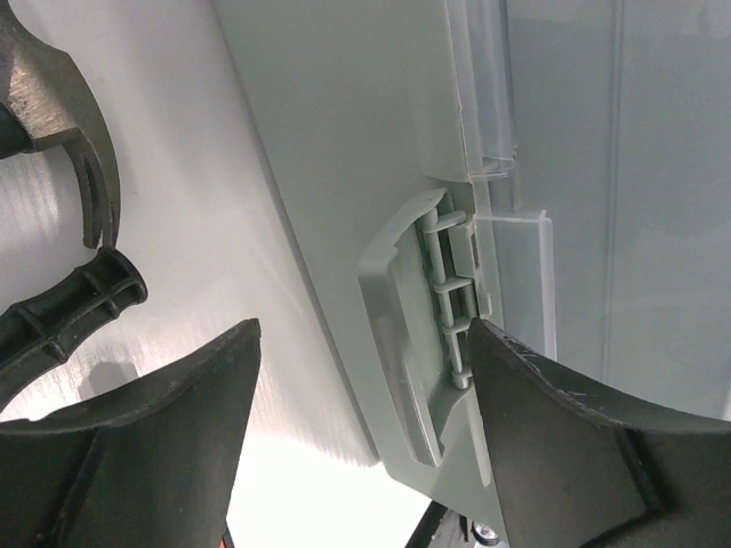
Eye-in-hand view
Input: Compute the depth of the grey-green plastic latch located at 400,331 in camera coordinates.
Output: The grey-green plastic latch located at 400,331 sits about 12.7 cm away.
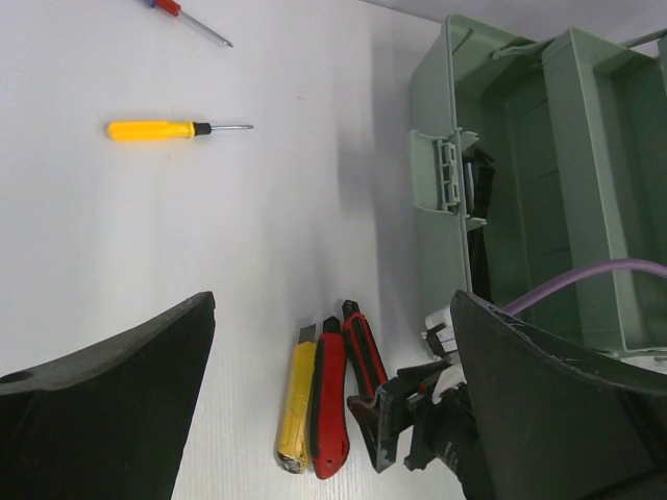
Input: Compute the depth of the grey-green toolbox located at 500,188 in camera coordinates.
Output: The grey-green toolbox located at 500,188 sits about 59.5 cm away.
